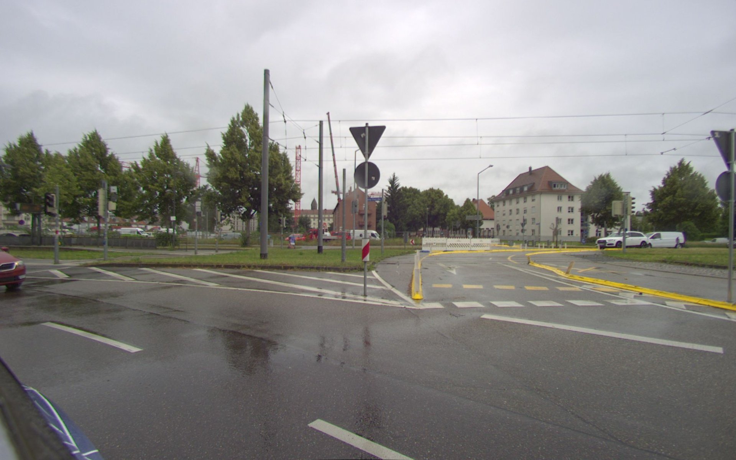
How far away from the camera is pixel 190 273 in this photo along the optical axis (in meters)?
12.9

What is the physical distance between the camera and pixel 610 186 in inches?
2464

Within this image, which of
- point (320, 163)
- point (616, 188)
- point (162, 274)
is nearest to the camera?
point (162, 274)

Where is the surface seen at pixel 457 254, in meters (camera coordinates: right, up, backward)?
(7.36, -1.93, -29.75)

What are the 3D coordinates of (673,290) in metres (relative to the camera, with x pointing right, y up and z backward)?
(6.40, -1.23, -7.88)

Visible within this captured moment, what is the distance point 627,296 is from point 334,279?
6.83m

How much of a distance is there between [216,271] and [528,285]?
32.1 ft

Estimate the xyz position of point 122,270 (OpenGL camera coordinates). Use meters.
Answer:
(-9.44, -1.58, -15.07)

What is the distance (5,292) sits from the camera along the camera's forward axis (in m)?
9.29

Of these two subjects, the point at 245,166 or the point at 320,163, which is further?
the point at 245,166

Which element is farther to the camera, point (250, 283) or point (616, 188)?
point (616, 188)

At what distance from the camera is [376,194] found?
2434 centimetres

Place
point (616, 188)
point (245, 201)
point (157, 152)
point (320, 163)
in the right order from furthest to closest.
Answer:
point (616, 188) > point (157, 152) > point (245, 201) > point (320, 163)

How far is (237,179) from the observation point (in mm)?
38520

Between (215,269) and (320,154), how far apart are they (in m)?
13.4

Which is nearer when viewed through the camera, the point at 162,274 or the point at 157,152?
the point at 162,274

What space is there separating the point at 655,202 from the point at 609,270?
177 feet

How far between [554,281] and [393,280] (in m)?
4.14

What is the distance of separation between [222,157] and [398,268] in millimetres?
33093

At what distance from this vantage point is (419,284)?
9243mm

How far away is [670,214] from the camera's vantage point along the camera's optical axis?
5253 centimetres

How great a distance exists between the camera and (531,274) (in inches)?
449

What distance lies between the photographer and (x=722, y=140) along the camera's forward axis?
286 inches
